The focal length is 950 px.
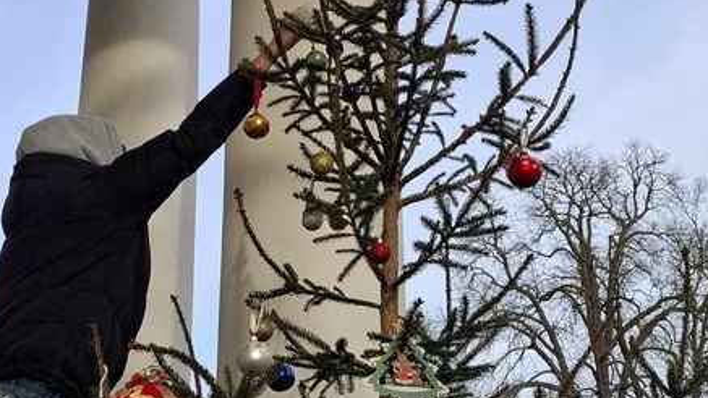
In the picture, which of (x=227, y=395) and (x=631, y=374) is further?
(x=631, y=374)

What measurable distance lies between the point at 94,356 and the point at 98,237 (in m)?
0.38

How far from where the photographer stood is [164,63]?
8790 millimetres

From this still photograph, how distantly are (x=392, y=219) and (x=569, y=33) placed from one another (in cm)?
86

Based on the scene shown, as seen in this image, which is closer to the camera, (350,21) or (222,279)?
(350,21)

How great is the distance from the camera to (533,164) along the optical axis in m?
2.93

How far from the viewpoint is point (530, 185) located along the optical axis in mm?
2985

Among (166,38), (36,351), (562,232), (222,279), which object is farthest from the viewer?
(562,232)

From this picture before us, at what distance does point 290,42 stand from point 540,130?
936mm

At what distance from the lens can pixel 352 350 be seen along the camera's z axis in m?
4.56

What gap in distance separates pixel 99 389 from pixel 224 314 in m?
2.62

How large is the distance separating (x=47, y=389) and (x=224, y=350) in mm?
2556

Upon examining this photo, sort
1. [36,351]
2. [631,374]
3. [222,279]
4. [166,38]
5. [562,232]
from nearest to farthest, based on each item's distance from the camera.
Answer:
[36,351] → [631,374] → [222,279] → [166,38] → [562,232]

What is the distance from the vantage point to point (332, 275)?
4741 millimetres

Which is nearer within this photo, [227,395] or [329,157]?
[227,395]

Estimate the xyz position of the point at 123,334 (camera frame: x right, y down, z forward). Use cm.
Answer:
(-73, 43, 302)

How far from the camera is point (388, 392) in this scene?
2.68 meters

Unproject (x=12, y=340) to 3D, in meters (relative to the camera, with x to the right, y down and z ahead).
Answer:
(-0.99, 0.41, 2.75)

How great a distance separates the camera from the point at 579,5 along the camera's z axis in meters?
3.07

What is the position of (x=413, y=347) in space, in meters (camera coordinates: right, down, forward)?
(0.18, 0.44, 2.82)

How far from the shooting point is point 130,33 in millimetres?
8690

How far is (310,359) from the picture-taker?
3105mm

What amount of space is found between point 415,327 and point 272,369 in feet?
1.45
